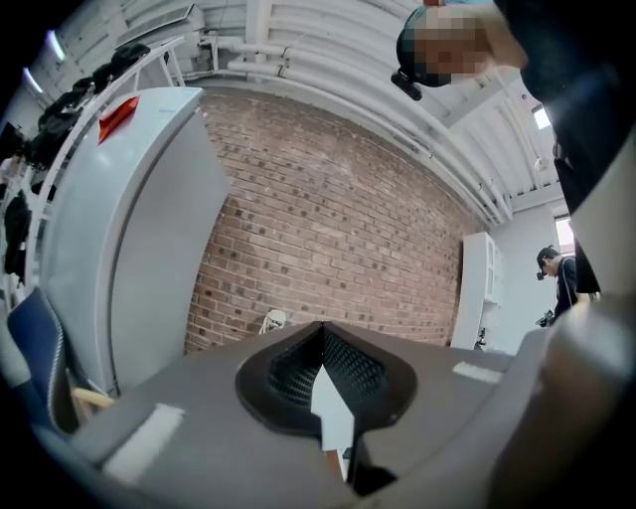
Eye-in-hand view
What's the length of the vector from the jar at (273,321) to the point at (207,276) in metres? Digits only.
0.430
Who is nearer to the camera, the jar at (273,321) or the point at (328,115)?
jar at (273,321)
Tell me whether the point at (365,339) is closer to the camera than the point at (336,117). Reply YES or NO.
YES
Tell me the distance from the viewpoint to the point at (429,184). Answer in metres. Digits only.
1.244
